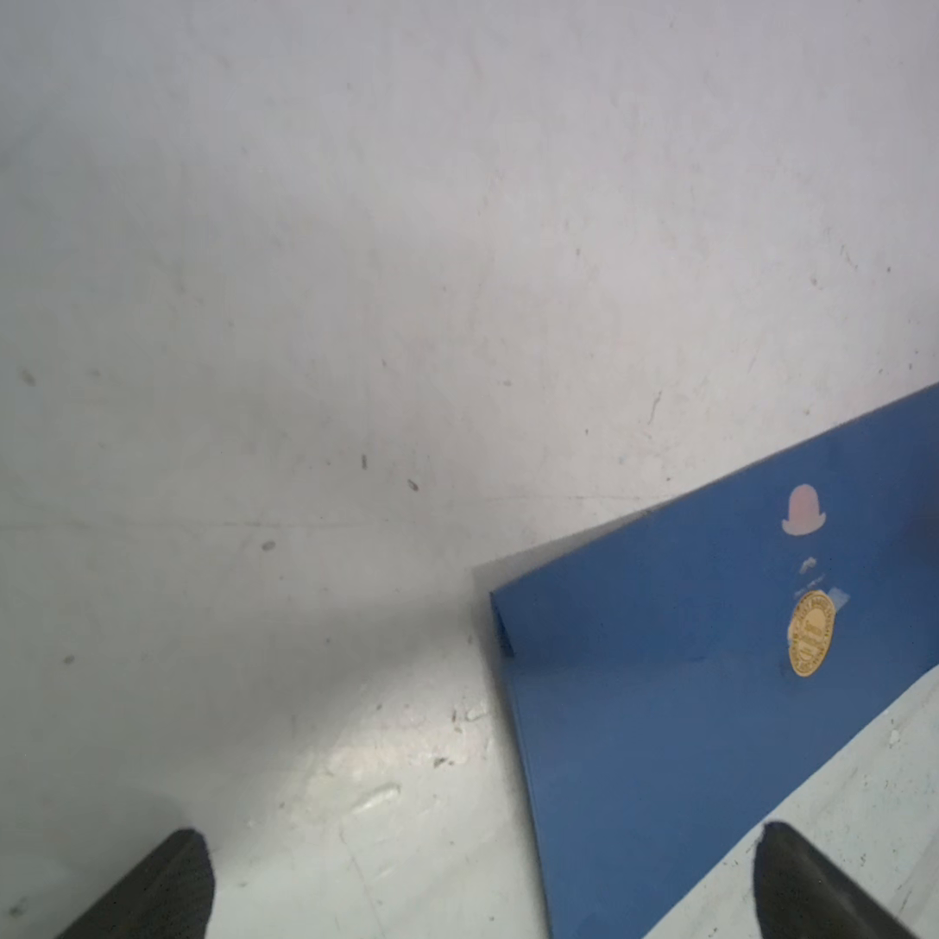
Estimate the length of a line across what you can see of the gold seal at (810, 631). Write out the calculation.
Physical size ≈ 2.6 cm
Edge pixels: (806, 677), (814, 591)
Size in pixels = √((814 - 806)² + (677 - 591)²) = 86 px
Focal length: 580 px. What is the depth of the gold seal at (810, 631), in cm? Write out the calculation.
Depth = focal length · physical size / size in pixels = 580 · 2.6 / 86 = 17.5 cm
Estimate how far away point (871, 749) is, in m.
0.220
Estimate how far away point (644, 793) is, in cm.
15.3
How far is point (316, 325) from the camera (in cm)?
9.3
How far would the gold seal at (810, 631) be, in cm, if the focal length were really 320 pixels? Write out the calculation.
Depth = focal length · physical size / size in pixels = 320 · 2.6 / 86 = 9.7 cm
